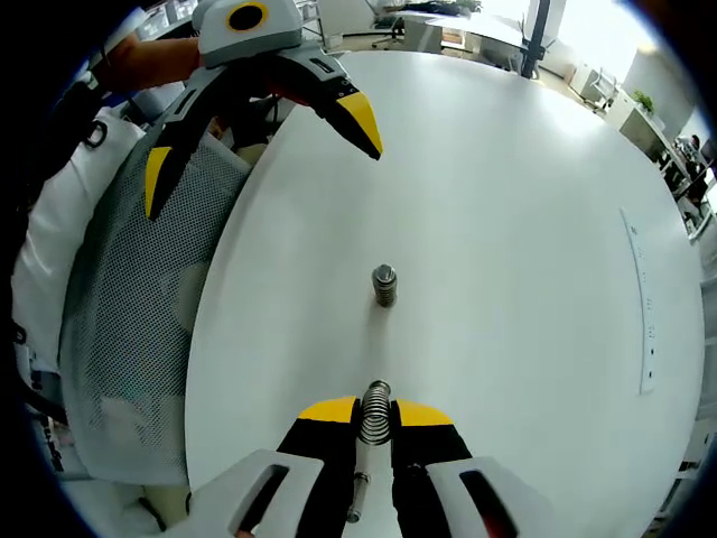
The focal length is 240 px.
Prompt: How far off is the spot at (241, 192) from whoever took this picture, in mm? Format: JSON
Response: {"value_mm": 249}

Prompt: How far off is the spot at (511, 406) from whoever took this picture, in mm? Format: JSON
Response: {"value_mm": 162}

Prompt: How far off is the spot at (360, 216) from whoever took this picture, in mm? Format: JSON
Response: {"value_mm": 223}

